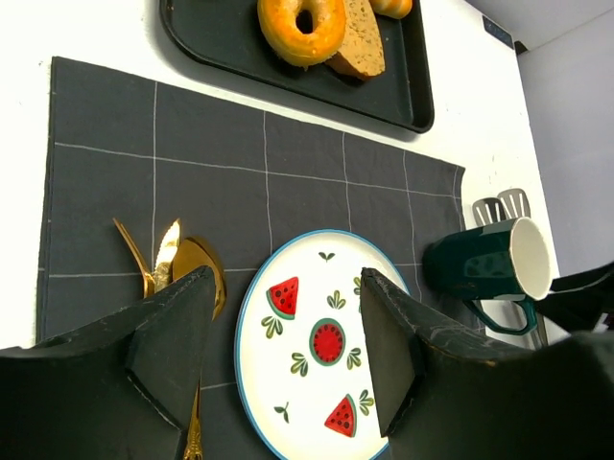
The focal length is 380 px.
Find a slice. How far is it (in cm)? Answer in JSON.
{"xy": [342, 419], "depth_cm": 33.2}
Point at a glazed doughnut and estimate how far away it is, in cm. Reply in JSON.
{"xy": [303, 50], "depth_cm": 35.4}
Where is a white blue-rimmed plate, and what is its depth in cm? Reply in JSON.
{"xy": [301, 359], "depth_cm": 32.1}
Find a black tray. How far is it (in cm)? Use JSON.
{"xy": [218, 33], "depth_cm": 34.2}
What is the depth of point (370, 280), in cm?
12.7
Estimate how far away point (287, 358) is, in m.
0.31
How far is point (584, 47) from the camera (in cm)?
70.6
